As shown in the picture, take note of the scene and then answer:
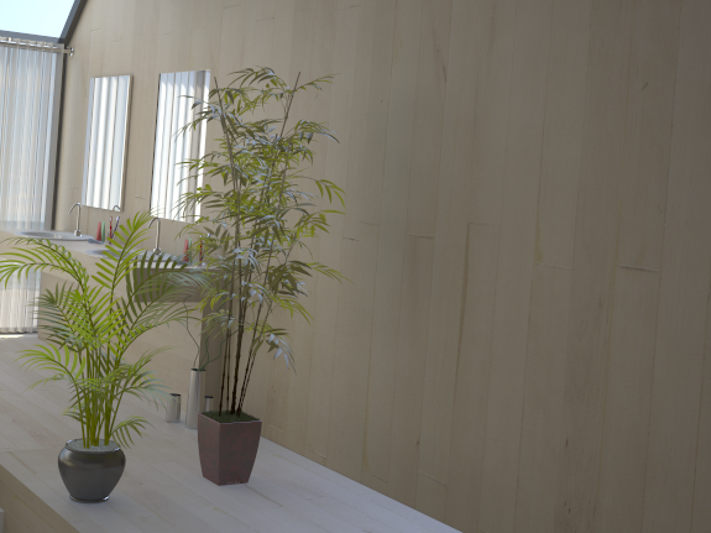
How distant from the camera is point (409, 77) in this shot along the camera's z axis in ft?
15.0

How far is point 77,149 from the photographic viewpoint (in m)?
7.53

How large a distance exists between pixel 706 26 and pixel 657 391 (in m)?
1.14

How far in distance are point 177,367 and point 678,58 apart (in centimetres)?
336

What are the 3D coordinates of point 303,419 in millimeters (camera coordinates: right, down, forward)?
(-245, 711, 5173)

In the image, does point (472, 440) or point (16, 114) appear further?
point (16, 114)

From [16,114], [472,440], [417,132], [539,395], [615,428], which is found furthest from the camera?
[16,114]

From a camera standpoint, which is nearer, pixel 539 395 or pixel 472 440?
pixel 539 395

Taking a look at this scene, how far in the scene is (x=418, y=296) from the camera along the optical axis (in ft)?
14.8

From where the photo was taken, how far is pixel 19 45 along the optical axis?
740 centimetres

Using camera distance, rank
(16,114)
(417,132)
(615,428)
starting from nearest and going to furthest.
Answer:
(615,428)
(417,132)
(16,114)

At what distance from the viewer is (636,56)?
11.9 ft

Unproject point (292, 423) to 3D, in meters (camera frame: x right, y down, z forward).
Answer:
(-0.30, 0.74, 5.25)

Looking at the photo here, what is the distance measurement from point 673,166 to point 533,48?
762 millimetres

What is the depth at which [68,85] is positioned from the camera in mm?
7701

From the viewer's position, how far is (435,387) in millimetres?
4412

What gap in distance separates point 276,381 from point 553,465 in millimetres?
1809

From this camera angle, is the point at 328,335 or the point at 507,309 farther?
the point at 328,335

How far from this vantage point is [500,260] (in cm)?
413

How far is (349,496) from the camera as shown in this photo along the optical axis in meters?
4.60

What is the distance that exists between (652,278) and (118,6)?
181 inches

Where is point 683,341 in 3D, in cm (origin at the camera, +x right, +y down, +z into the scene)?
(100, 23, 348)

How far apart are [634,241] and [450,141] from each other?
0.98m
